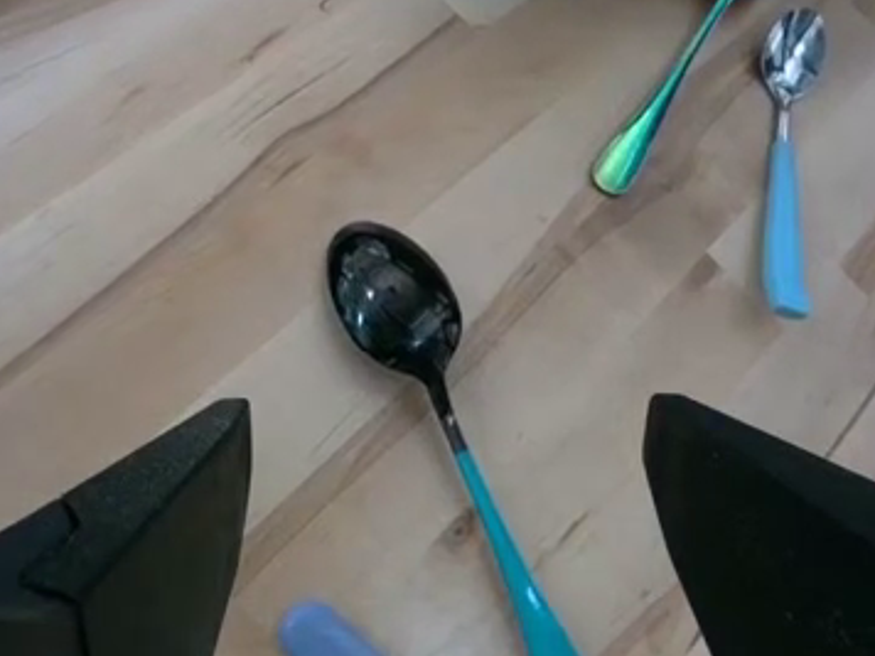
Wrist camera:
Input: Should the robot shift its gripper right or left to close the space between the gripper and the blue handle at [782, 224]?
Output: right
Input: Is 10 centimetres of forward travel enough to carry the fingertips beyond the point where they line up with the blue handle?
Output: no
